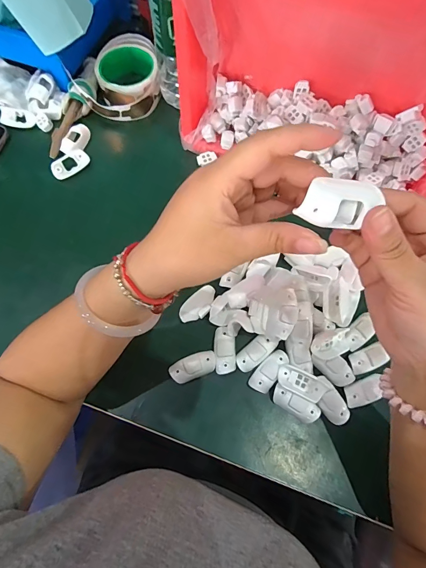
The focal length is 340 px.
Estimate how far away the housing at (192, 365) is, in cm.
38.8
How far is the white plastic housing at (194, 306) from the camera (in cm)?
41.0
